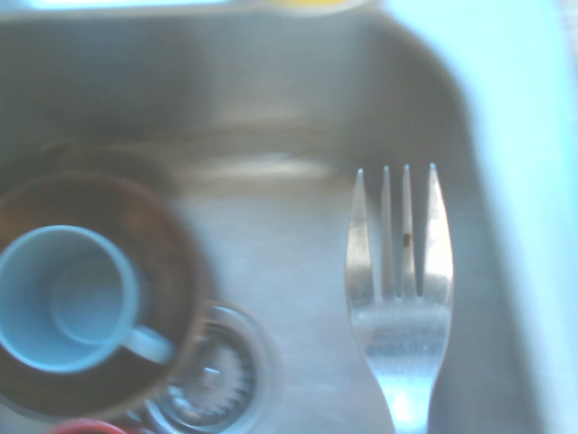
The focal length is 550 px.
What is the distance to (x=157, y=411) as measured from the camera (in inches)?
17.42

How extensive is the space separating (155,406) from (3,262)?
168 millimetres

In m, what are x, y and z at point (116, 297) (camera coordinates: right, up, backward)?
(-0.136, -0.067, -0.429)

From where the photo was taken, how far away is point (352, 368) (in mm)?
446

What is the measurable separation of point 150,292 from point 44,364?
96 millimetres

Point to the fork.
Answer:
(399,299)

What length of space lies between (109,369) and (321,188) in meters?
0.221

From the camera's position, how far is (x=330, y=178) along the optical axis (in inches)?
18.62

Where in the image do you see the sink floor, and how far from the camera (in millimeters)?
(272,227), 468 millimeters

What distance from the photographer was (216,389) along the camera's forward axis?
17.55 inches

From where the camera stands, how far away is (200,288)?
0.412 meters

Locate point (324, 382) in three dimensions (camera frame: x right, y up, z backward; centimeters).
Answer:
(2.8, -13.8, -44.4)

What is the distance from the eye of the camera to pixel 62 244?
1.295ft

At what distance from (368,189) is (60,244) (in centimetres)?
24.0

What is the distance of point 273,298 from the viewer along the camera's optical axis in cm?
45.7

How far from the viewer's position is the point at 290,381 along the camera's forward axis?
1.458 feet
